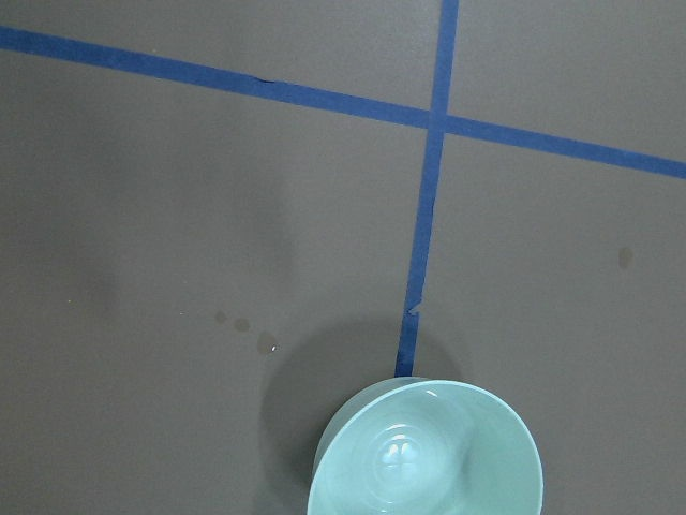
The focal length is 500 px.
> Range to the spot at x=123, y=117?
Roughly 24.0 centimetres
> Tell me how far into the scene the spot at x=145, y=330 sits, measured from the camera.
Roughly 24.9 centimetres
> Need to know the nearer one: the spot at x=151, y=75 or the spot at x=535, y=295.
The spot at x=151, y=75
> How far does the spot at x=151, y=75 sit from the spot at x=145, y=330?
Roughly 12.6 centimetres
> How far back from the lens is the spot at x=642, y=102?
Roughly 29.9 centimetres
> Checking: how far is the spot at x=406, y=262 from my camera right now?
Roughly 27.5 centimetres
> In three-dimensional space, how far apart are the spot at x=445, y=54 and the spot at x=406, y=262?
Roughly 11.5 centimetres
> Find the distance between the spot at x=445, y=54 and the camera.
Roughly 27.1 centimetres
